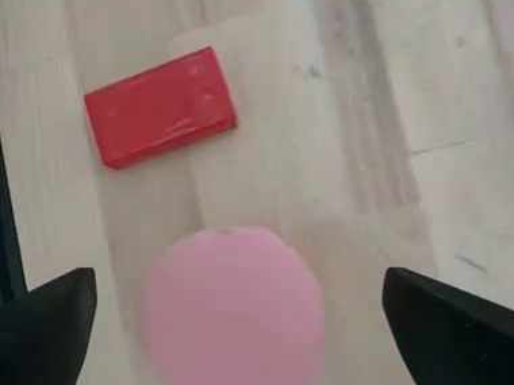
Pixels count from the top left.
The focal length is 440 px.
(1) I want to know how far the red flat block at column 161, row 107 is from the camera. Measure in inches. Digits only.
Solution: 7.4
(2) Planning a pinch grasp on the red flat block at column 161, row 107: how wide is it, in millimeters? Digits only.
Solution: 36
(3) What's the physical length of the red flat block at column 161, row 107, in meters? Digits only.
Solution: 0.061
